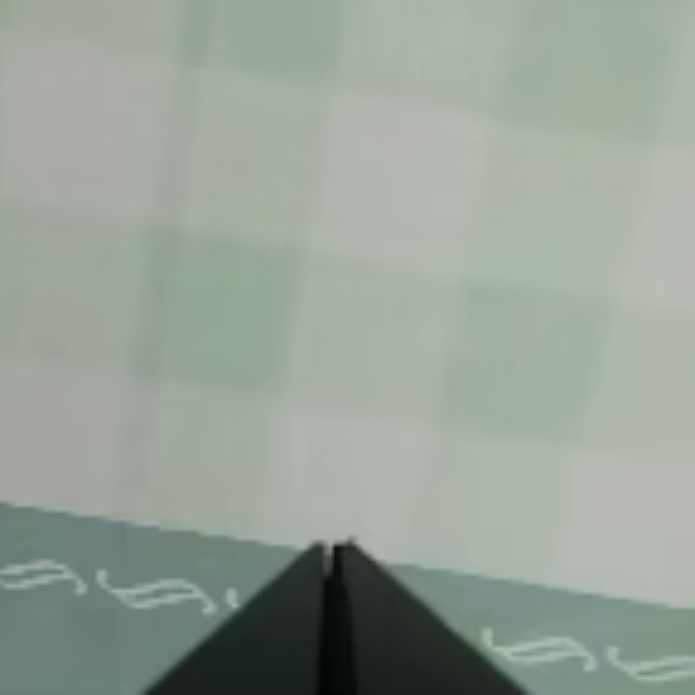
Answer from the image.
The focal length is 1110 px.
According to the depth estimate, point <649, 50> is 28.1 centimetres from the camera.
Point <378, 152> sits 28.6 centimetres from the camera.
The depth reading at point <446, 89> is 28.3 centimetres.
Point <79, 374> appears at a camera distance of 29.9 centimetres.
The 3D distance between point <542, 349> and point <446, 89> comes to 7.4 centimetres.
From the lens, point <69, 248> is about 29.1 centimetres away.
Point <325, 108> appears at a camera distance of 28.3 centimetres.
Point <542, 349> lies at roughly 30.0 centimetres from the camera.
